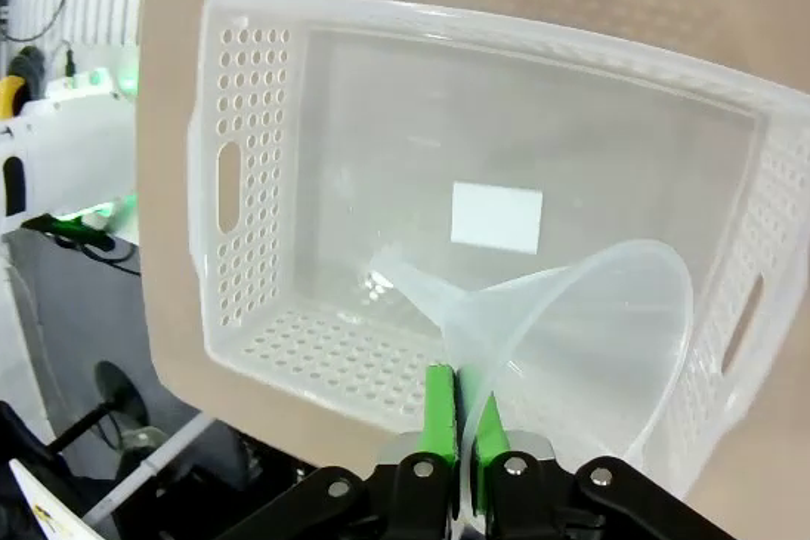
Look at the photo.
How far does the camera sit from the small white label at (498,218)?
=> 29.8 centimetres
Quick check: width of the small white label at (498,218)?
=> 3.6 centimetres
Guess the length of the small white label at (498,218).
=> 5.0 centimetres
